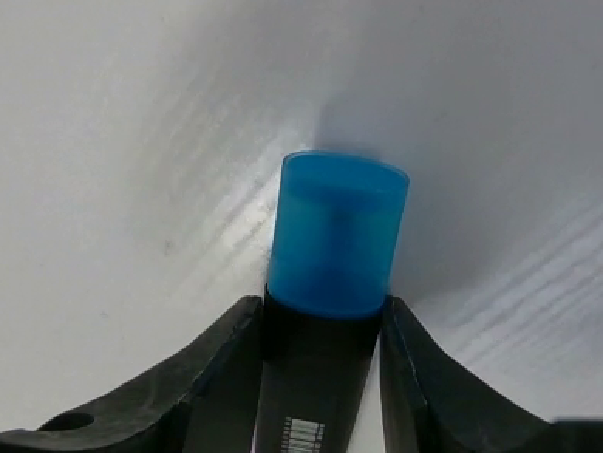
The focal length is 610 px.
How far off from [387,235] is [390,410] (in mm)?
35

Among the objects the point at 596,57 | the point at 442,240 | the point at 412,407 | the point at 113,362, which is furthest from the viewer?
the point at 113,362

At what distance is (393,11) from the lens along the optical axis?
0.391 ft

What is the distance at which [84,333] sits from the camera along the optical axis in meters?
0.176

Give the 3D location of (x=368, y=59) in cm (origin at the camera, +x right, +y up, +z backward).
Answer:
(1.4, 3.4, -12.4)

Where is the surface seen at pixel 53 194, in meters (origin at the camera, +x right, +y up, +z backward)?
(-0.063, 0.008, -0.158)

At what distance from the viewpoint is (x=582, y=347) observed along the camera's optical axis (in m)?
0.140

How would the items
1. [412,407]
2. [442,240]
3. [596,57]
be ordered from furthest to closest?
[442,240]
[596,57]
[412,407]

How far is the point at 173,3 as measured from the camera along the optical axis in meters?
0.130

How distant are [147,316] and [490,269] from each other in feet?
0.301

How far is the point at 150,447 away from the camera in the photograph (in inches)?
2.69

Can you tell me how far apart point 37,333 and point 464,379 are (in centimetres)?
13.4

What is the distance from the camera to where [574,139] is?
0.121 m

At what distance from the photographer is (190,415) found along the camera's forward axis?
0.275 feet

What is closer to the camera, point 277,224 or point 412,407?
point 412,407

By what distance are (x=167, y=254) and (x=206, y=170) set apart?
0.087 feet

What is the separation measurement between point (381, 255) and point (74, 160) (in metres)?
0.079

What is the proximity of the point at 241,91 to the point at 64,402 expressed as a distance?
0.383ft

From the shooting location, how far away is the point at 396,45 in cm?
12.2

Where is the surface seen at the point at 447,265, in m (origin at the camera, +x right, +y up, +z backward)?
(0.034, -0.009, -0.140)

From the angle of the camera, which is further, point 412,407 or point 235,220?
point 235,220

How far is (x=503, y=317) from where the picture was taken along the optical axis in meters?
0.142

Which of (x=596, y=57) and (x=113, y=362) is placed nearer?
(x=596, y=57)
